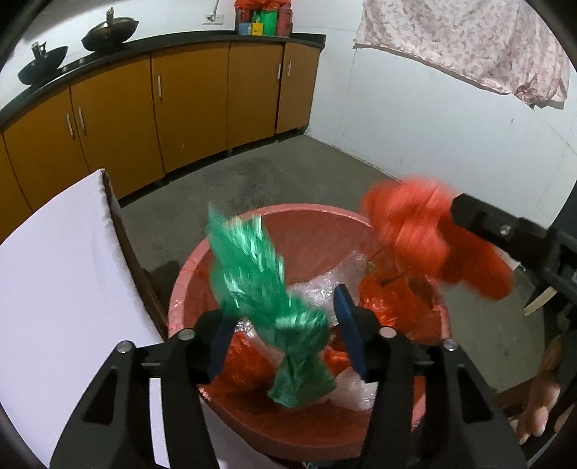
For this image, determine the depth of pixel (x=226, y=82). No need to be exact. Answer in a sentence. -> The scene depth at pixel (x=226, y=82) is 92 cm.
Is the distance from the camera to pixel (x=362, y=126) greater than the distance to pixel (x=239, y=114)? -> yes
Is pixel (x=122, y=186) located more distant from the camera compared to pixel (x=353, y=153)? -> no
What distance is there between pixel (x=226, y=82) and pixel (x=264, y=316)? No need to be exact. Answer in a sentence. -> As the crow flies, pixel (x=226, y=82) to pixel (x=264, y=316) is 121 cm.
